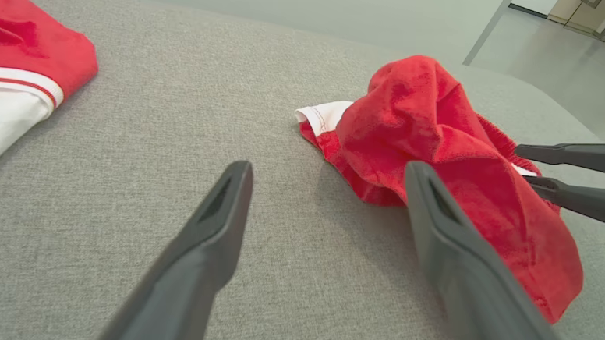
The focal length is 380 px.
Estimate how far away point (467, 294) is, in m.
0.069
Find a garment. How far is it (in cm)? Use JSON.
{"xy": [411, 121], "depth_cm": 21.7}
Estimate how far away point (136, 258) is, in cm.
19.2
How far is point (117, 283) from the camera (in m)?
0.181
